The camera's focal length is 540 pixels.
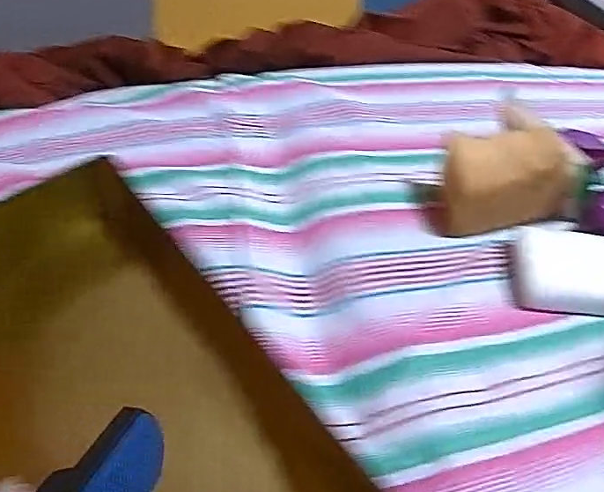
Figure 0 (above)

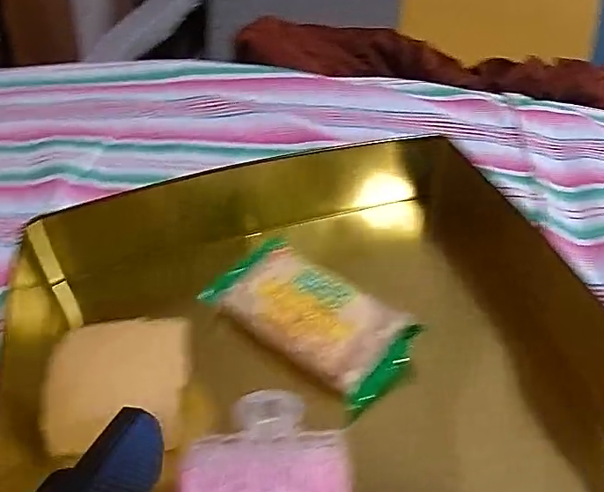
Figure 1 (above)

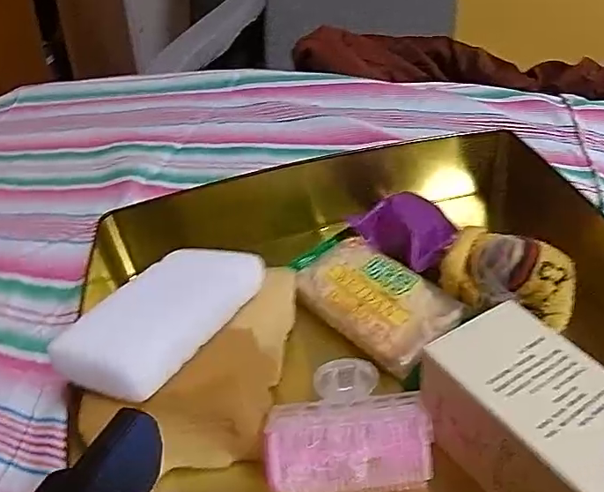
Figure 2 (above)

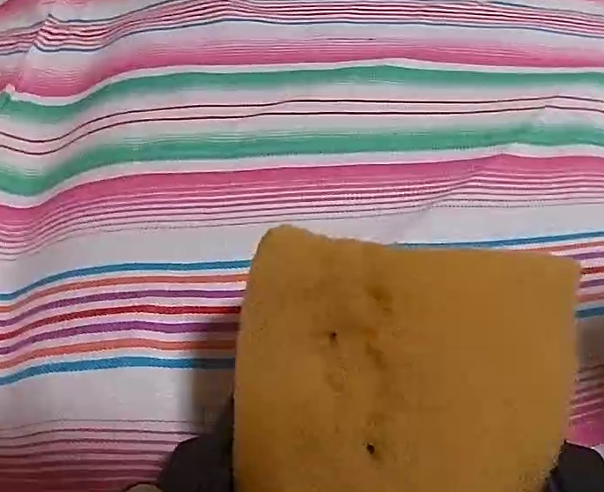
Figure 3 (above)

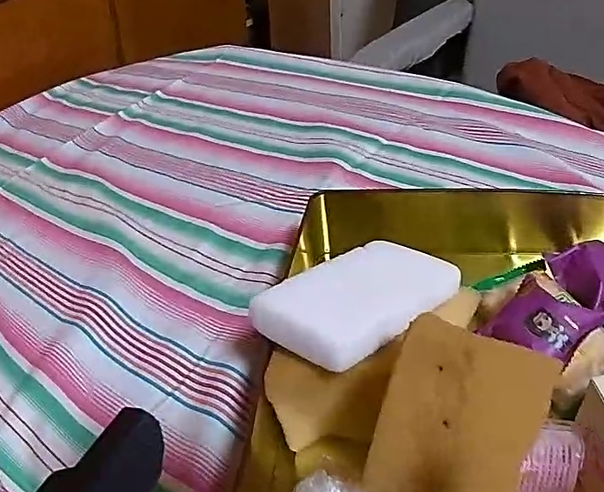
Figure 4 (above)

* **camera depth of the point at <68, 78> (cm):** 82.1
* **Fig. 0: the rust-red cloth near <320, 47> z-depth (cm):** 50.7
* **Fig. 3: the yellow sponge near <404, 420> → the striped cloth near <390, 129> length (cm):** 13.0
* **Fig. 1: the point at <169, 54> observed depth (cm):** 91.0
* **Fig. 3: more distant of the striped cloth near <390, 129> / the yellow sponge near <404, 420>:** striped cloth
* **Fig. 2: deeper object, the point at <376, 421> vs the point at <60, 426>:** point at <60, 426>
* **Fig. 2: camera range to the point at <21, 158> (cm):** 51.7
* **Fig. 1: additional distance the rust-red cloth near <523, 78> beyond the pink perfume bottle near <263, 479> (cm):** 31.6
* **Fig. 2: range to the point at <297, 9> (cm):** 99.7
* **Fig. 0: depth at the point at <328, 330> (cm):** 28.9
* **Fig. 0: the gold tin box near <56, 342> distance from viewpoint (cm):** 27.8
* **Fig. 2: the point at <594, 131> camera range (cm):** 43.2
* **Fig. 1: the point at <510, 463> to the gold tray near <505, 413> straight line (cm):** 2.8
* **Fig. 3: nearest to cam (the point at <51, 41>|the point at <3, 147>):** point at <3, 147>
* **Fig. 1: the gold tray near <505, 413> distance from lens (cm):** 24.3
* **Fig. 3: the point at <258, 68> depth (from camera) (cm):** 22.5
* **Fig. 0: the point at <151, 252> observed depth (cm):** 30.9
